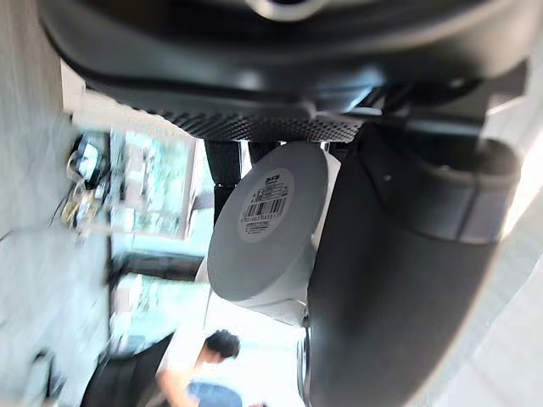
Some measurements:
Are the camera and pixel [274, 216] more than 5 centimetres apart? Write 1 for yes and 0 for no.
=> 1
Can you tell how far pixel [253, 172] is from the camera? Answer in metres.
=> 0.115 metres.
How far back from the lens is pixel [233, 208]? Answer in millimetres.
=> 112 millimetres.
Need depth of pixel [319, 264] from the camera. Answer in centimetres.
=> 6.8 centimetres.
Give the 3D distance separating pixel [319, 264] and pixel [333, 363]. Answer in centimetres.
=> 2.4 centimetres.
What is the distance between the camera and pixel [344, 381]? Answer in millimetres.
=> 62 millimetres.
